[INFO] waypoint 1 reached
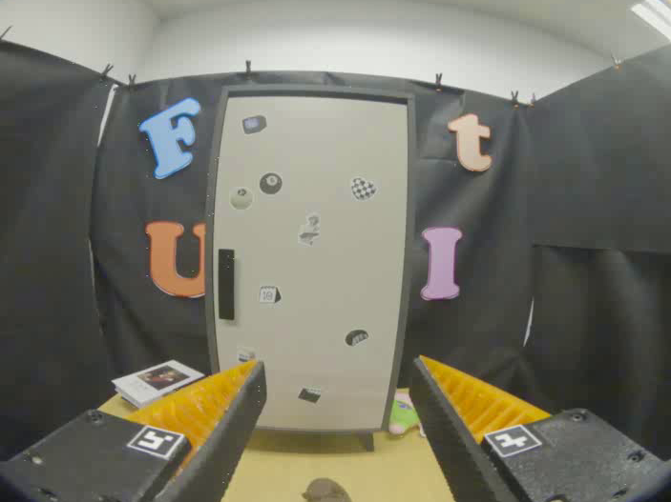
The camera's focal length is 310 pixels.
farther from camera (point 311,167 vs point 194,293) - Point 194,293
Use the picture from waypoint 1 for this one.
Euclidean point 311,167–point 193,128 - 83 cm
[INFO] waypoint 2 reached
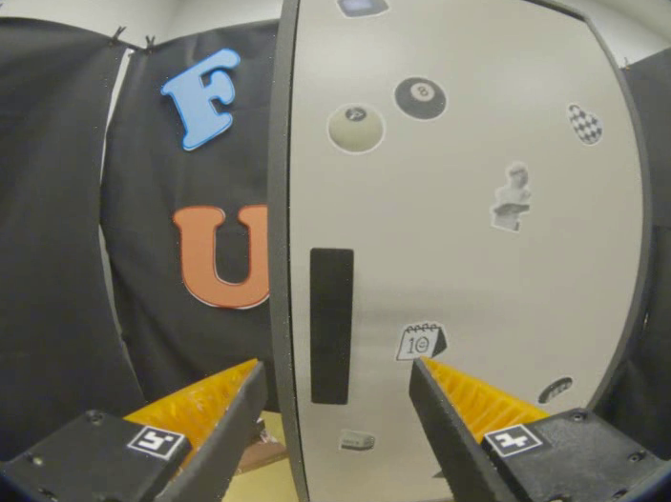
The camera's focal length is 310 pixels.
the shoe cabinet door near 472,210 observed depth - 23 cm
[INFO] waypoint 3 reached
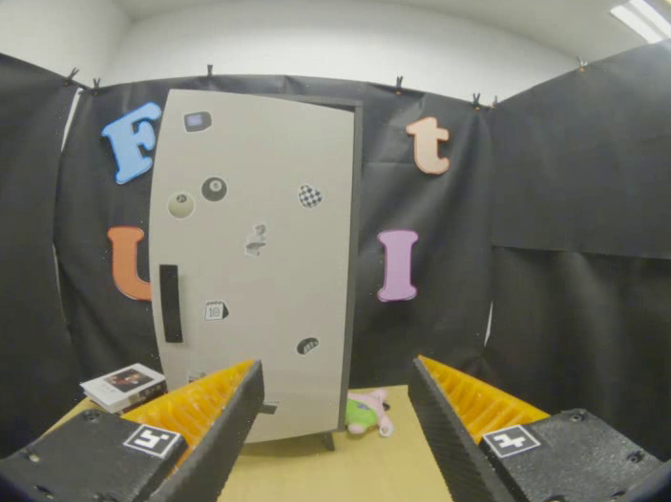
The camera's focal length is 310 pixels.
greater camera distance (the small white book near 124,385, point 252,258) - The small white book near 124,385
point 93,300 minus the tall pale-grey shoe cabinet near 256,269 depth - 38 cm
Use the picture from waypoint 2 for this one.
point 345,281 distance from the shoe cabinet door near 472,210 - 13 cm
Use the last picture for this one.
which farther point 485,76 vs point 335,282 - Point 485,76
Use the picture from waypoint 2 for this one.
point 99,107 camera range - 66 cm
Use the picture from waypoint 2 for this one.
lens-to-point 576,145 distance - 21 cm
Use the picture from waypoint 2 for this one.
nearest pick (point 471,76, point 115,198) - Point 471,76
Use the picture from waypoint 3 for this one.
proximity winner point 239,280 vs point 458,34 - Point 239,280
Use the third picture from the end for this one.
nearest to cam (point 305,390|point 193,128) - Point 305,390
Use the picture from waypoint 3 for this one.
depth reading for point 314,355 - 59 cm
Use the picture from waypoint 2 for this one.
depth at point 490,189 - 23 cm
